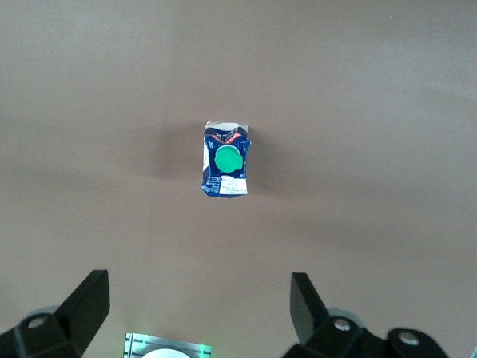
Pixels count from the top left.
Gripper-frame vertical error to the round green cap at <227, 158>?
0.045 m up.
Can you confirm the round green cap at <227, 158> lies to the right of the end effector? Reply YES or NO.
YES.
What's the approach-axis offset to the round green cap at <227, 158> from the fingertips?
0.229 m.
